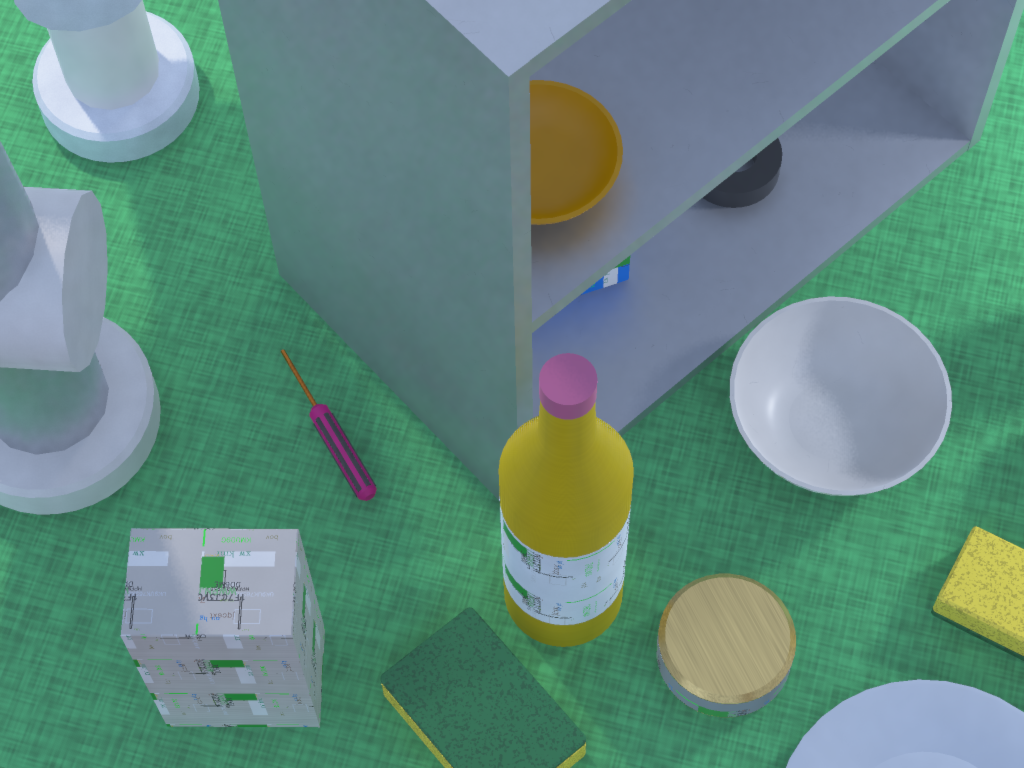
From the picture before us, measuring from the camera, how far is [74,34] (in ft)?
4.659

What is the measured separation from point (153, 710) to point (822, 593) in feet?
1.408

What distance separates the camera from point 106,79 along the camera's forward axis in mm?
1465

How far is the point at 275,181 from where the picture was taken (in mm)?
1338

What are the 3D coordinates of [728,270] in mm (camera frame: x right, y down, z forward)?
(148, -77, 1459)

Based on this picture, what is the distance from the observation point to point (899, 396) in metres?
1.416

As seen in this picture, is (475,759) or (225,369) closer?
(475,759)

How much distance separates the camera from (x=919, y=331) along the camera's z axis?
1400 millimetres

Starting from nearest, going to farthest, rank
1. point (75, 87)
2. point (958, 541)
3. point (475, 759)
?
point (475, 759) → point (958, 541) → point (75, 87)

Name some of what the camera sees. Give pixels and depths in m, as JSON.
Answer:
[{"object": "bottle", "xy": [565, 511], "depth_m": 1.175}, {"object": "box", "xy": [225, 626], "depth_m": 1.186}]

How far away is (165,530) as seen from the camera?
47.71 inches

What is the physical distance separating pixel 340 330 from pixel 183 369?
0.359 ft

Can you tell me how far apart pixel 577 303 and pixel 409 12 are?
486 millimetres

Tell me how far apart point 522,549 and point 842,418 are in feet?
0.957

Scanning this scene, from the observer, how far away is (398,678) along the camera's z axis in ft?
4.304

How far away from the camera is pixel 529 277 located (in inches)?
43.99

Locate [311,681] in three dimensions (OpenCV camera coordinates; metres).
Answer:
(-0.120, 0.178, 1.281)

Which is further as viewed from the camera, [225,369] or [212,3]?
[212,3]
